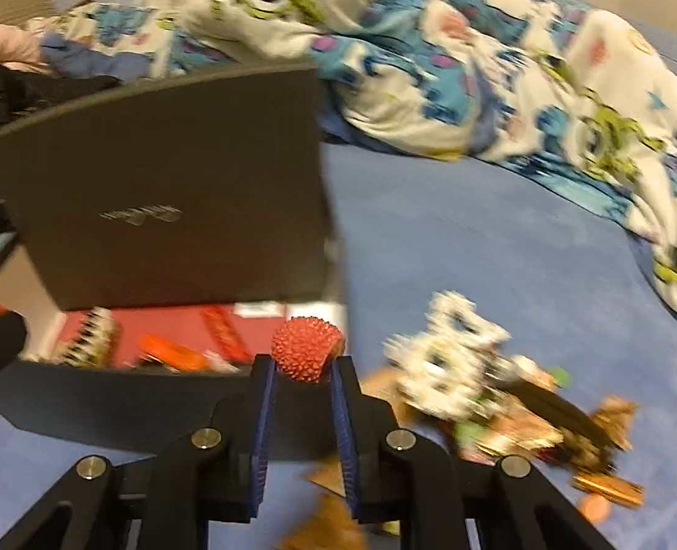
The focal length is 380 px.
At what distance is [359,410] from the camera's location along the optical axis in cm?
8.9

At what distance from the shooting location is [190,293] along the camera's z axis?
34.5 cm

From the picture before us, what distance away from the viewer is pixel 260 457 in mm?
74

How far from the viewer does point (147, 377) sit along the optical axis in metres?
0.174

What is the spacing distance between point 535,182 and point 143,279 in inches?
24.51

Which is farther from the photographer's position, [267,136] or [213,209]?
[213,209]

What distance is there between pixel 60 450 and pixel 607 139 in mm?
904

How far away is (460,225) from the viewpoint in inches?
19.22

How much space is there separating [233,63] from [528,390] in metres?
0.674

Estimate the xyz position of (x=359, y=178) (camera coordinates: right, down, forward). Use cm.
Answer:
(3.3, -14.9, 57.5)

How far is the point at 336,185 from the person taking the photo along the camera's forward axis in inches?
22.03

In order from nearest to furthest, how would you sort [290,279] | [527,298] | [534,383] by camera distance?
[534,383]
[290,279]
[527,298]

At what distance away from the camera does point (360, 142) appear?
662 millimetres

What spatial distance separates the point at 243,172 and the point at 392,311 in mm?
196

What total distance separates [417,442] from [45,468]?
1.055 ft

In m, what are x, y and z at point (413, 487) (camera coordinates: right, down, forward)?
(0.015, 0.040, 0.062)

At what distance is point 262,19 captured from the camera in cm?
49.0

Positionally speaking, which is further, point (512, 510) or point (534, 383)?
point (534, 383)

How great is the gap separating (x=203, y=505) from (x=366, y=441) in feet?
0.123

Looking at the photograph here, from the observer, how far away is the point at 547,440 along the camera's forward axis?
212 millimetres

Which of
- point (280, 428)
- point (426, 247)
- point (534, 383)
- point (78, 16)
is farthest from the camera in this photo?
point (78, 16)

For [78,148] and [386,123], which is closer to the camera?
[78,148]

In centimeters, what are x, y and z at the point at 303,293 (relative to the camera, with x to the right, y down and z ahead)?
(-3.5, 1.8, 36.9)
